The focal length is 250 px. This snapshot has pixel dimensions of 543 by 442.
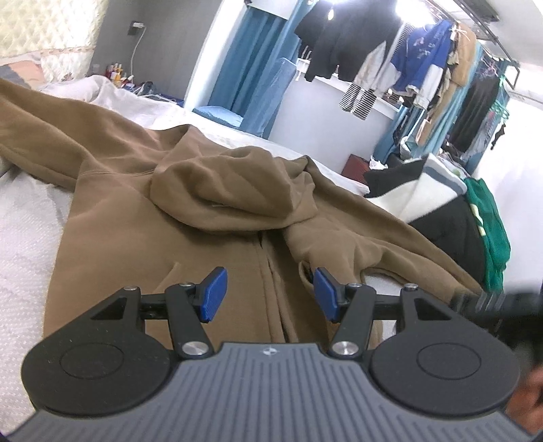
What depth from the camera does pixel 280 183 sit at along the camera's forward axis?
338 mm

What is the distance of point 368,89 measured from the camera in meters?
1.585

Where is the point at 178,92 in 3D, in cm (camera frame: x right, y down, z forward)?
(-57.4, -69.7, 129.7)

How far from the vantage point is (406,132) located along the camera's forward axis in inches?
60.53

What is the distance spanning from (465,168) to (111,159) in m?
2.726

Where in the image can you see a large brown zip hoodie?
(143, 231)

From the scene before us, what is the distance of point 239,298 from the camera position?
0.279 metres

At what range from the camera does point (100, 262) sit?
0.219 metres

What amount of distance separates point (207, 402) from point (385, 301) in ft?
0.249

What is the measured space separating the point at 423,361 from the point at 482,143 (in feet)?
7.055

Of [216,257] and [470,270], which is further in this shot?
[470,270]

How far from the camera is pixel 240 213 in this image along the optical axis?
1.127 ft

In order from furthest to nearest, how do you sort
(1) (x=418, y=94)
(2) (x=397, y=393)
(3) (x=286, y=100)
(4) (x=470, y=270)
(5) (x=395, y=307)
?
(3) (x=286, y=100) → (1) (x=418, y=94) → (4) (x=470, y=270) → (5) (x=395, y=307) → (2) (x=397, y=393)

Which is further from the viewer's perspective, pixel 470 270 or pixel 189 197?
pixel 470 270

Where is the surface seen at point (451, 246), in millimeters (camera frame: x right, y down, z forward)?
(458, 90, 548)

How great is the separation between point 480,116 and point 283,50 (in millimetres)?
1695

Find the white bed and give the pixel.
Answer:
(24,238)

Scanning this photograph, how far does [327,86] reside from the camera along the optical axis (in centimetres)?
211.6

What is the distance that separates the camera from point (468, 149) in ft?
4.882
